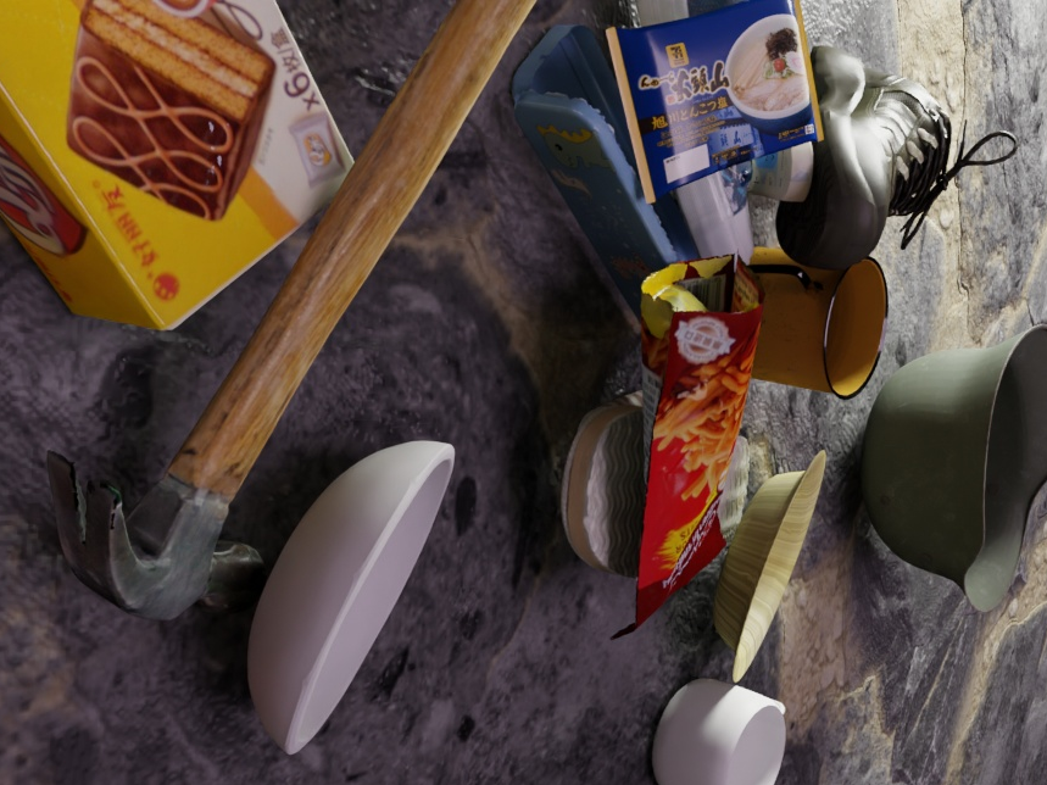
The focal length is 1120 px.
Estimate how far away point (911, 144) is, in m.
0.705
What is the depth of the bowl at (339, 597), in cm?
49.7
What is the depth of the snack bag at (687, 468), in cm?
64.6
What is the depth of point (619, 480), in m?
0.703
